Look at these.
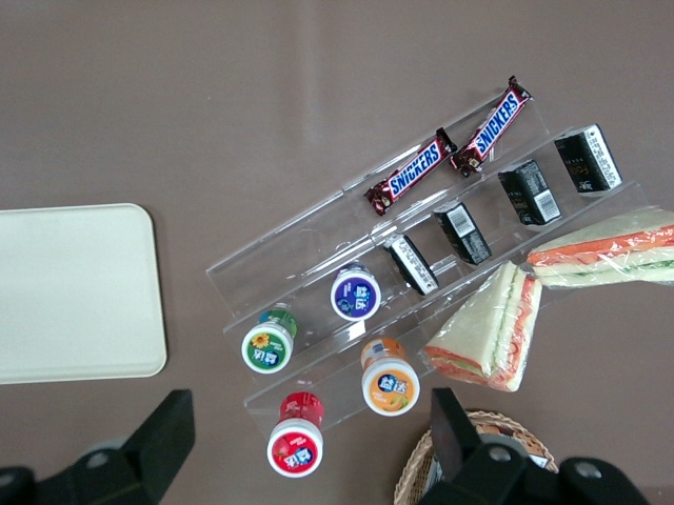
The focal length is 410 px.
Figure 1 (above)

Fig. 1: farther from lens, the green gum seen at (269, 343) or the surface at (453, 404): the green gum seen at (269, 343)
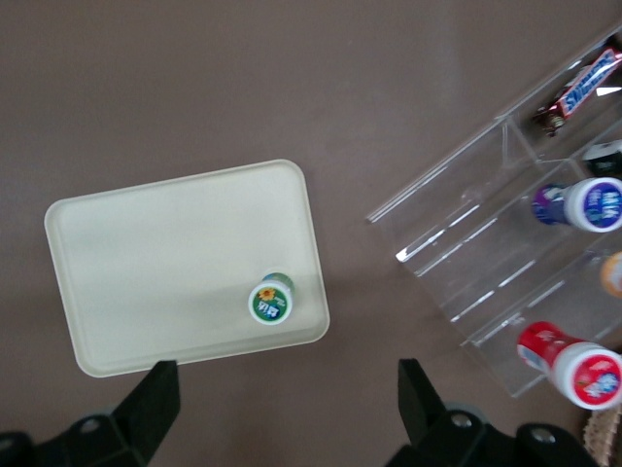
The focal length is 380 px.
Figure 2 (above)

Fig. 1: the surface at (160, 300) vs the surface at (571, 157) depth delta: 3.9 in
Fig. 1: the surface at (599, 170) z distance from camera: 19.1 in
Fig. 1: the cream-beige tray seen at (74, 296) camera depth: 24.3 in
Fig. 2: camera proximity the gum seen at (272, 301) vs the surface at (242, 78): the gum seen at (272, 301)
